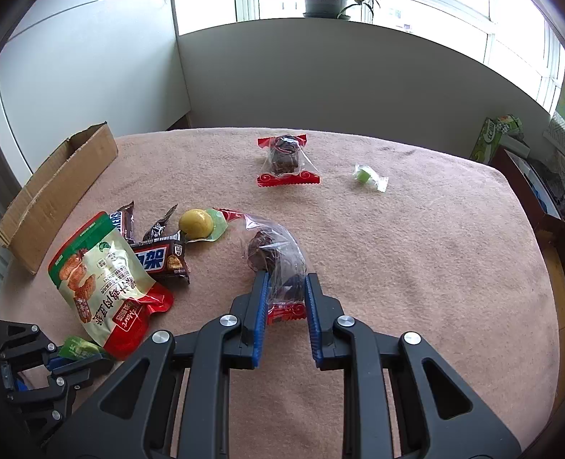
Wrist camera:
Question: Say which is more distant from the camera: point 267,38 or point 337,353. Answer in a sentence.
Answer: Between point 267,38 and point 337,353, the greater distance from the camera belongs to point 267,38.

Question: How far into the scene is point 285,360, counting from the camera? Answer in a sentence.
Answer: The distance between the camera and point 285,360 comes out to 11.5 centimeters.

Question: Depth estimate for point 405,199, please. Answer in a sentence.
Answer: Point 405,199 lies at roughly 19.4 centimeters from the camera.

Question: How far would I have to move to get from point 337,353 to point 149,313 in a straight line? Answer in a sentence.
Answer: The vector from point 337,353 to point 149,313 has a length of 12.6 centimeters.

